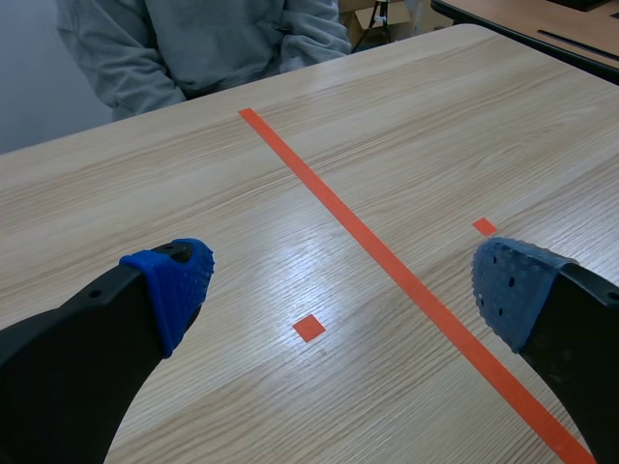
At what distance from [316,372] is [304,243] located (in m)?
0.130

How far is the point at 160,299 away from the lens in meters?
0.092

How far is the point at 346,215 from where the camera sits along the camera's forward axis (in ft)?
1.314

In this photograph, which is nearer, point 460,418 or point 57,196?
point 460,418

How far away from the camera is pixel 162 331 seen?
9.6 centimetres

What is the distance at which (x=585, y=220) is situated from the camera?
40.5 centimetres

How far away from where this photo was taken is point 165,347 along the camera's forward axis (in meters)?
0.098

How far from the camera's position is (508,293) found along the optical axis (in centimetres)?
9.9

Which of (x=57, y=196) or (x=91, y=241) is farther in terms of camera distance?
(x=57, y=196)

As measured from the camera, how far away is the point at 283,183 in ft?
1.411

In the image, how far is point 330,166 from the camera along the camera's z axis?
45.1cm

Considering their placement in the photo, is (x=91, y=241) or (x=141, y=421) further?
(x=91, y=241)

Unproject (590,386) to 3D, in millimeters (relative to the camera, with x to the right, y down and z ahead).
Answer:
(60, 31, 81)

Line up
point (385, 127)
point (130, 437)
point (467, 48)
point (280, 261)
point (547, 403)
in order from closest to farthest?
point (130, 437), point (547, 403), point (280, 261), point (385, 127), point (467, 48)

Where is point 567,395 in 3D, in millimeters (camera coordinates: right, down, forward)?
(59, 36, 87)

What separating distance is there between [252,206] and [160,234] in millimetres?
98

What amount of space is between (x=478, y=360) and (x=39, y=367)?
1.003 ft

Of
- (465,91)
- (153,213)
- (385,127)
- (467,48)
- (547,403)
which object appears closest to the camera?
(547,403)

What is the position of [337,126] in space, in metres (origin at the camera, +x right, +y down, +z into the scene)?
(0.032, -0.152, 0.506)

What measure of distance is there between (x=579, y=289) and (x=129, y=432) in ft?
0.942

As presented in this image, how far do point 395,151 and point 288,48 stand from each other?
1.202 ft

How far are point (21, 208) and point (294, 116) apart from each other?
0.336 metres

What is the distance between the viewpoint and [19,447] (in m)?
0.060
